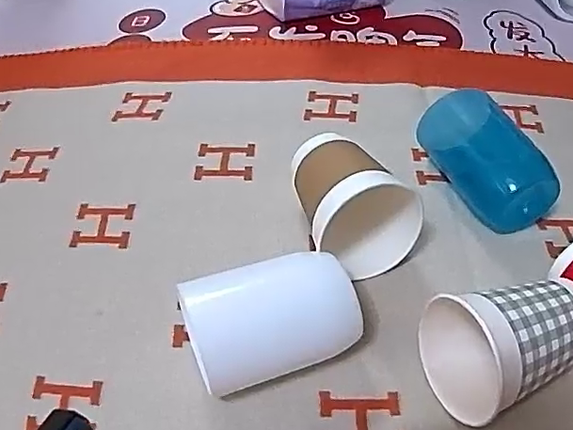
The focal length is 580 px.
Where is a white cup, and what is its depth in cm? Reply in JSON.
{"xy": [275, 322], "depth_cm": 29.7}
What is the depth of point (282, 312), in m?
0.299
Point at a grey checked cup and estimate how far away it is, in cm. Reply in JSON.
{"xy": [510, 352], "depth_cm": 27.4}
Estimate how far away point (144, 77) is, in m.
0.530
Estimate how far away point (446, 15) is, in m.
0.646
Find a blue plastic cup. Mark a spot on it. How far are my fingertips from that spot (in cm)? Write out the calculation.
Where the fingertips would meet: at (330, 404), depth ≈ 13.1 cm
Blue plastic cup: at (488, 173), depth ≈ 39.4 cm
Ahead = object depth - fingertip depth = 39.4 - 13.1 = 26.3 cm
Right of the fingertips ≈ 11.0 cm
Down from the fingertips ≈ -9.1 cm
Straight-line distance = √(ahead² + right² + down²) = √(26.3² + 11.0² + (-9.1)²) = 29.9 cm
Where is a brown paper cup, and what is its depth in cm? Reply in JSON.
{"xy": [357, 206], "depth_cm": 35.2}
